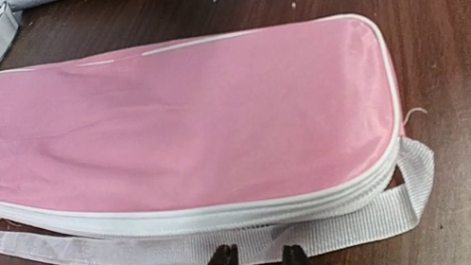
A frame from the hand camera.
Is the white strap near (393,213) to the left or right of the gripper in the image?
right
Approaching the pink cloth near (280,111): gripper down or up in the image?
up
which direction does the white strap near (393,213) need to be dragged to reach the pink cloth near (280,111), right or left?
left
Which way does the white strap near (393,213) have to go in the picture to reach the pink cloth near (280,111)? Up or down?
up
